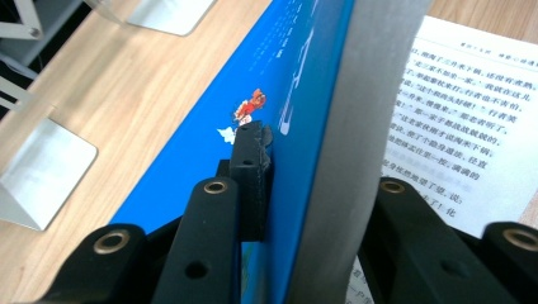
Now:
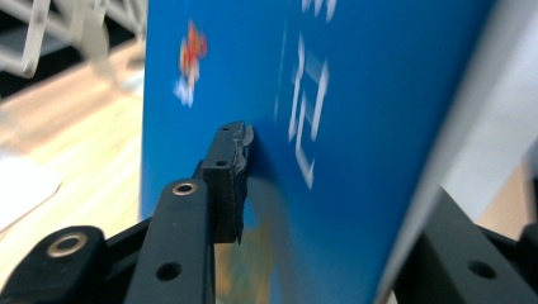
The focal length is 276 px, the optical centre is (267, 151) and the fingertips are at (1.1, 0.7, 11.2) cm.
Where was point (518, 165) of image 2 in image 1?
out of view
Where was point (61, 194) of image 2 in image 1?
[99, 161]
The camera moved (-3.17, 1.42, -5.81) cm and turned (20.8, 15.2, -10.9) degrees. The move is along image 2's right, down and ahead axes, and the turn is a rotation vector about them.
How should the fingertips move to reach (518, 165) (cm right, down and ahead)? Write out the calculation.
In image 1: out of view, so can't triangulate
Depth by eye ~ 24.0 cm
Right of the camera ~ 22.1 cm
Down from the camera ~ 1.2 cm
Offset = (right, down, depth) - fingertips = (22.1, 1.2, 24.0) - (1.1, 0.7, 11.2) = (21.0, 0.5, 12.8) cm
Between the fingers? no
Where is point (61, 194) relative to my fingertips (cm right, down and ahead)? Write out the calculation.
In image 1: (99, 161)
Lens distortion: small
Without the rotation = (99, 161) rotated by (-20.8, -15.2, 10.9) degrees = (-52, 231)
Disparity in x = -52 - 61 = -113 px
Pixels from centre = -52 - 267 = -319 px
Depth = (focal length * move right - pixels from centre * move ahead) / disparity = (276 * (-3.17) - (-319) * (-5.81)) / (-113) = (-874.92 - 1853.39) / (-113) = -2728.31 / (-113) = 24.1 cm
Right of the camera ~ -18.2 cm
Down from the camera ~ 3.8 cm
Offset = (right, down, depth) - fingertips = (-18.2, 3.8, 24.1) - (1.1, 0.7, 11.2) = (-19.3, 3.1, 12.9) cm
Between the fingers? no
